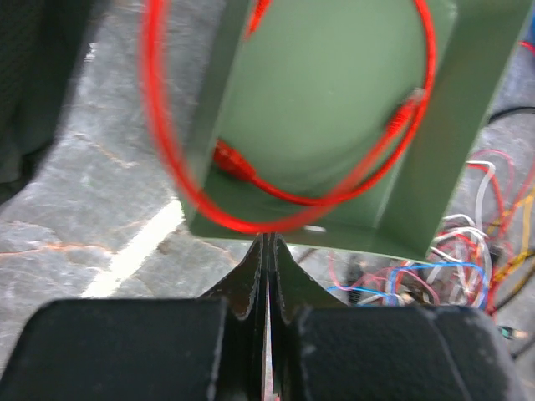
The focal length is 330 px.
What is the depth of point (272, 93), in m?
0.219
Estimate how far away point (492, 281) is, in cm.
40.4
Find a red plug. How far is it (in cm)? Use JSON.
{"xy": [229, 160], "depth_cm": 20.9}
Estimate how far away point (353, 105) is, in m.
0.247
